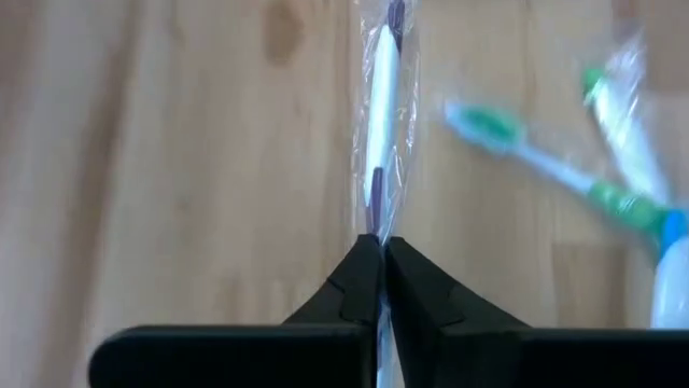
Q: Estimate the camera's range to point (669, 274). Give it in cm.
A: It's 13.5cm away.
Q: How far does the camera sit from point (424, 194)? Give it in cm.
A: Roughly 14.6cm.
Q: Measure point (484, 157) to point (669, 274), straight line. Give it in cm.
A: Close to 8.3cm.
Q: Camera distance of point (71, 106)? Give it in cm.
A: Approximately 14.4cm.
